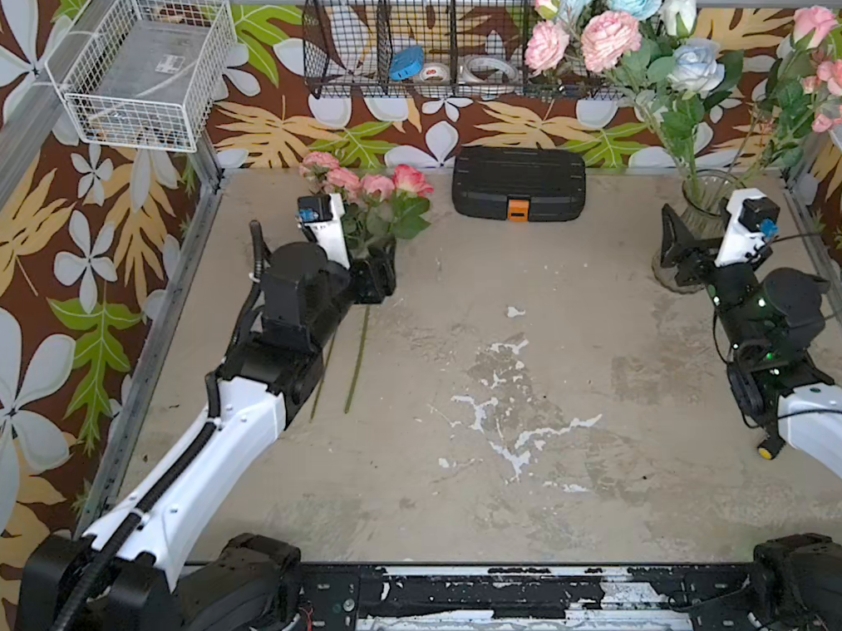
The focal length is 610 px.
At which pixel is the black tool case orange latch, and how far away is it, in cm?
(494, 184), 114.6 cm
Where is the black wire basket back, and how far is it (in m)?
(384, 31), 0.986 m
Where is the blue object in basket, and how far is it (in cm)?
(406, 64), 97.1 cm
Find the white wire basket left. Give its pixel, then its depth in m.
(145, 67), 0.871 m
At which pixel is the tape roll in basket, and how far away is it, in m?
(490, 67), 1.002 m
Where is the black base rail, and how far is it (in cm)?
(320, 603), 75.2 cm
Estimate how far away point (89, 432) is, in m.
0.882
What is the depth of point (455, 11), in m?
0.957
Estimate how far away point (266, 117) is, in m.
1.173
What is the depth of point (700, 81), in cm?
78.9
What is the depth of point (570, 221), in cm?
115.0
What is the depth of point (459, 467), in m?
0.870
